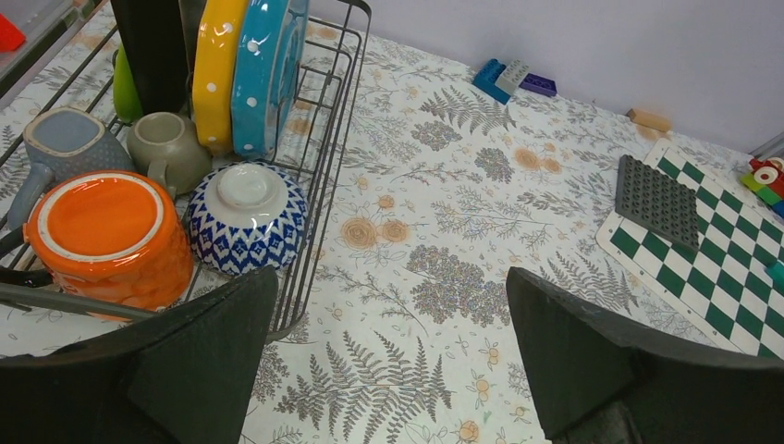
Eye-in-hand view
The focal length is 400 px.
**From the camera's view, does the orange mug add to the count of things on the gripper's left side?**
yes

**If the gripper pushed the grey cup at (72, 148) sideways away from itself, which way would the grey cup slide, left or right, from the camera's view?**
left

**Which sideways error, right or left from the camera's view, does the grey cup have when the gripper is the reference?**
left

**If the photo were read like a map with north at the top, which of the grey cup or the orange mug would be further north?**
the grey cup

